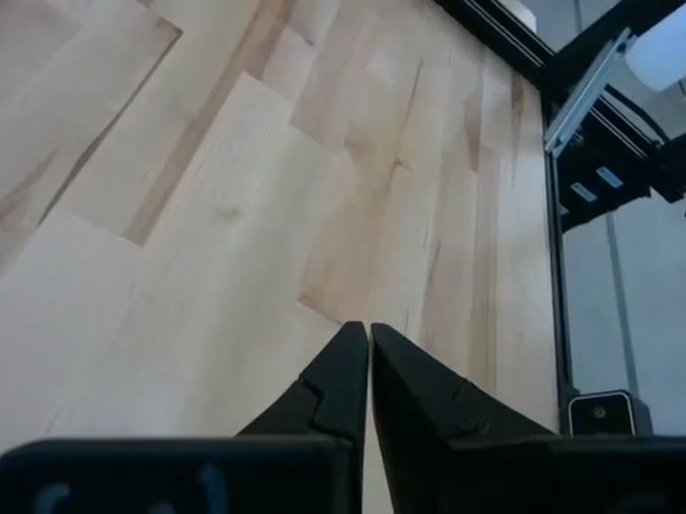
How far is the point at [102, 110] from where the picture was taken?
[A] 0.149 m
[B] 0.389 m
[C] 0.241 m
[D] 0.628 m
[C] 0.241 m
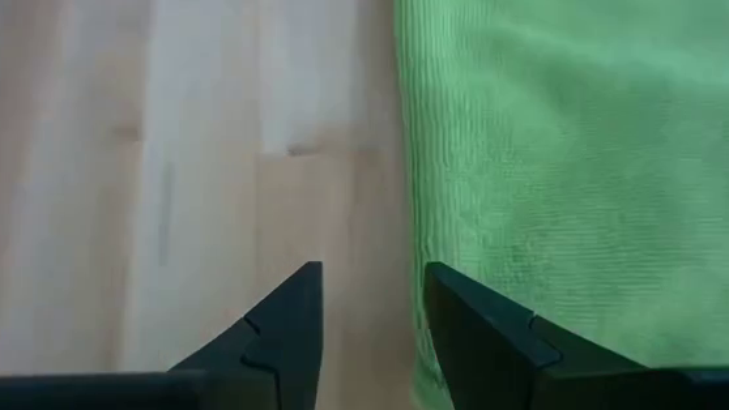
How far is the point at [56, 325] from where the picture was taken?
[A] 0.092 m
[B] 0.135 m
[B] 0.135 m
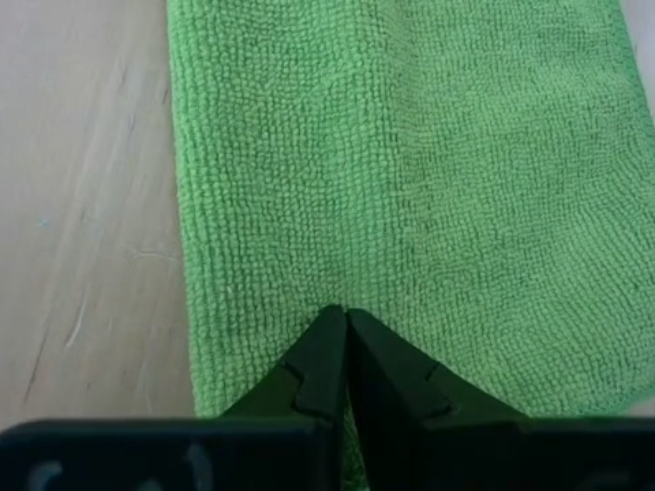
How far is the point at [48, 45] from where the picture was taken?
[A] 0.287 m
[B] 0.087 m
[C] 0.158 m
[B] 0.087 m
